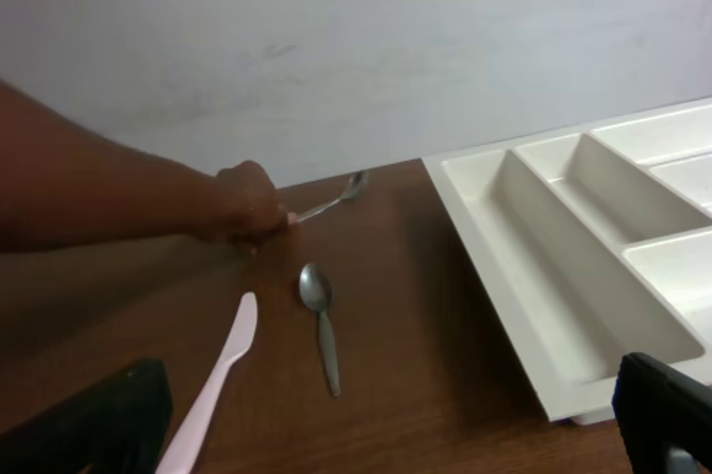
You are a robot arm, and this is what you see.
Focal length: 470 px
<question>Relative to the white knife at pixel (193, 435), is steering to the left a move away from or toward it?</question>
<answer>toward</answer>
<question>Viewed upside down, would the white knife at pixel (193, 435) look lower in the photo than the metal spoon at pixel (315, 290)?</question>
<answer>no</answer>
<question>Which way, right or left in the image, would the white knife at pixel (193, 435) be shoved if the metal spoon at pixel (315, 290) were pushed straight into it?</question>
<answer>left</answer>
